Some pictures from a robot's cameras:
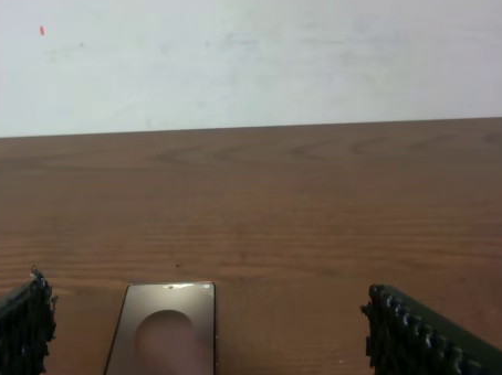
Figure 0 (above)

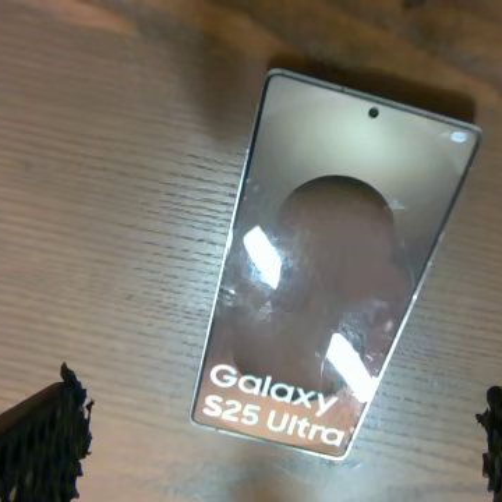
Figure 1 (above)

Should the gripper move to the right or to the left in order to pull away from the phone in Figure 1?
left
